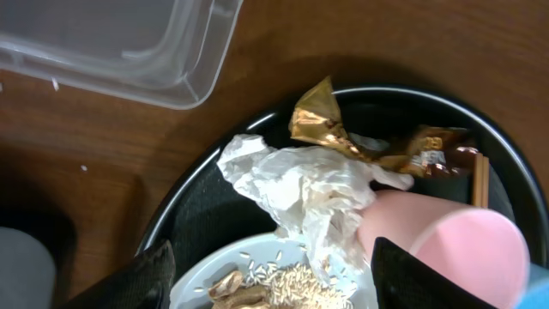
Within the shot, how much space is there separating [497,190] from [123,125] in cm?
31.6

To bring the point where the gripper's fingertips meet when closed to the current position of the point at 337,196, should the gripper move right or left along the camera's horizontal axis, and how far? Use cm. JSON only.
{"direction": "right", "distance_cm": 4.0}

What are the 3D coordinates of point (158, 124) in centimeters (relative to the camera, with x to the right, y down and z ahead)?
(-8.2, -2.1, 19.4)

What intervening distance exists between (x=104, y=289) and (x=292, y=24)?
0.198m

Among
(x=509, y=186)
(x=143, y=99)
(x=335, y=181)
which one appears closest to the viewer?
(x=335, y=181)

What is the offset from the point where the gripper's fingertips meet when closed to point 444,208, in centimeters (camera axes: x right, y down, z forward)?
(9.3, -0.5, 5.4)

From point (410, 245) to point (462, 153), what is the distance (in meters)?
0.124

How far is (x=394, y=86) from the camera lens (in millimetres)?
202

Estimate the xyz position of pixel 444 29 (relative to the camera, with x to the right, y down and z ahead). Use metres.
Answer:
(0.141, -0.105, 0.230)

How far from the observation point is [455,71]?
236 millimetres

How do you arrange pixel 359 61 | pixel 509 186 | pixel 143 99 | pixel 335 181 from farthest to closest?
pixel 509 186, pixel 359 61, pixel 143 99, pixel 335 181

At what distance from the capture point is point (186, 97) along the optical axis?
19.4 cm

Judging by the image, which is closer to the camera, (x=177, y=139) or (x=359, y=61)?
(x=177, y=139)

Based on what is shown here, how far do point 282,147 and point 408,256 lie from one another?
0.459 feet

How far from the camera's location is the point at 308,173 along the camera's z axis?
0.546 ft

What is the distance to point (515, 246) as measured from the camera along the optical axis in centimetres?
15.0

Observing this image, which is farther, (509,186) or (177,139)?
(509,186)

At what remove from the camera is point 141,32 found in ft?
0.597

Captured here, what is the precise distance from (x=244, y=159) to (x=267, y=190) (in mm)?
25

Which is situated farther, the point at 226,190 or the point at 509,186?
the point at 509,186

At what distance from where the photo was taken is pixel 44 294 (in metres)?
0.153

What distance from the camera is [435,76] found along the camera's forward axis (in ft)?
0.763

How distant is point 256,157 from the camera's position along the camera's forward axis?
0.569 ft

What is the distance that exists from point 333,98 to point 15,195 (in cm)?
21.6

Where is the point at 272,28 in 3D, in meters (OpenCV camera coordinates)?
(-0.002, -0.093, 0.203)

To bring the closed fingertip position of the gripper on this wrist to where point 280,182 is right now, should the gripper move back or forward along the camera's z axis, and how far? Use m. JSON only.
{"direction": "forward", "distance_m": 0.076}

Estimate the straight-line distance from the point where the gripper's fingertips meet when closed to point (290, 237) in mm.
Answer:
117
